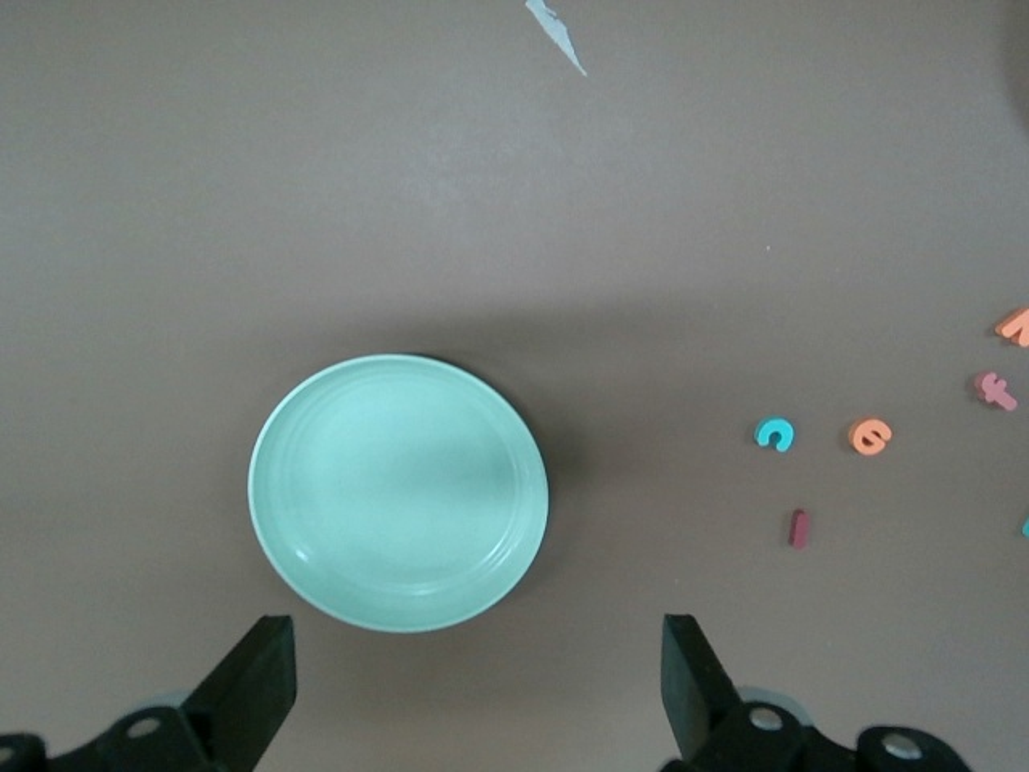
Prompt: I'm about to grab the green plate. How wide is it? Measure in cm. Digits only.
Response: 19.5

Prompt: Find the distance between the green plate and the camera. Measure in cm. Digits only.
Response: 42.9

